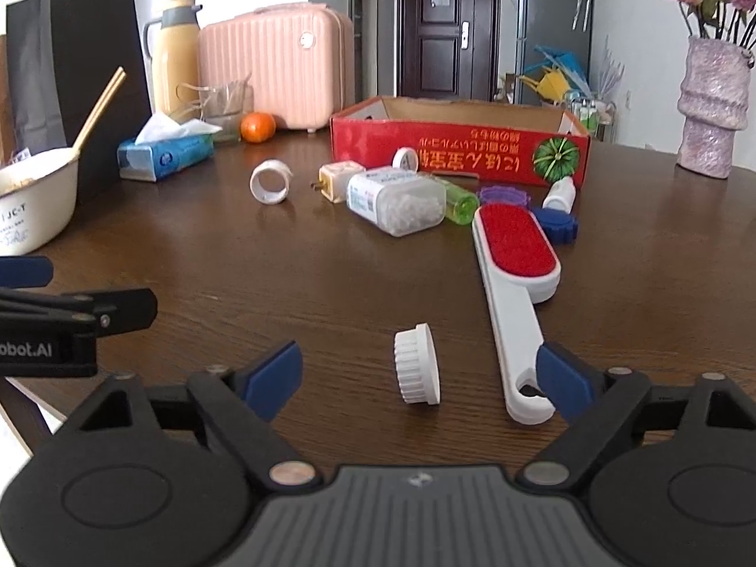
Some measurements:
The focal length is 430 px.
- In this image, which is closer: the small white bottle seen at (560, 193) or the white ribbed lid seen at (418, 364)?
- The white ribbed lid.
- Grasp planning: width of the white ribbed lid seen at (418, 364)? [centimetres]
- Approximately 2.0 cm.
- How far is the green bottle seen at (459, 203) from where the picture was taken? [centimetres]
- Approximately 40.6 cm.
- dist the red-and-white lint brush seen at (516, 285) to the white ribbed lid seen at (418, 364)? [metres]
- Approximately 0.111 m.
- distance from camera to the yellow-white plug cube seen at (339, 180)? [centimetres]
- Approximately 45.6 cm.
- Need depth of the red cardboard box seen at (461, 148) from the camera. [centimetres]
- Approximately 52.3 cm.
